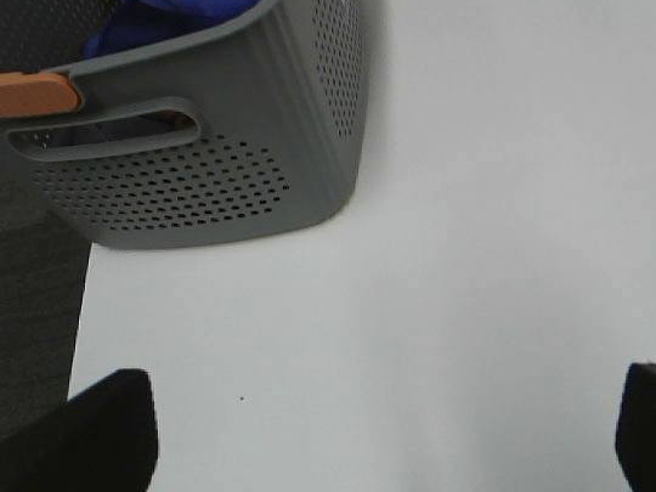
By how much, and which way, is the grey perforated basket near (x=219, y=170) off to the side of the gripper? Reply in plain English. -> The sideways correction needed to align the end effector with the grey perforated basket near (x=219, y=170) is 10.5cm left.
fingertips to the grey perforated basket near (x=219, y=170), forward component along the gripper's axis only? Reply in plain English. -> Counting only the direction the gripper points, the grey perforated basket near (x=219, y=170) is ahead of the jaw tips by 28.7cm.
